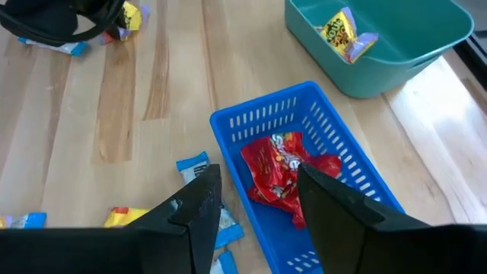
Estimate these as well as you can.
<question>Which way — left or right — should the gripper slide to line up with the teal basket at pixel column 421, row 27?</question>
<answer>Right</answer>
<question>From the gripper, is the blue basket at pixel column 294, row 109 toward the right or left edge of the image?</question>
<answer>Right</answer>
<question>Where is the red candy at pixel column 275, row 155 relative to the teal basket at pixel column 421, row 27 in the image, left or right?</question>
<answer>Left</answer>
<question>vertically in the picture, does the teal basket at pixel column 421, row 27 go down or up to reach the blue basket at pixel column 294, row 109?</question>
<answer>Down</answer>
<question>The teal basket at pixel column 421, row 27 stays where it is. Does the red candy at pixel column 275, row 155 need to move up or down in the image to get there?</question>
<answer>Up</answer>
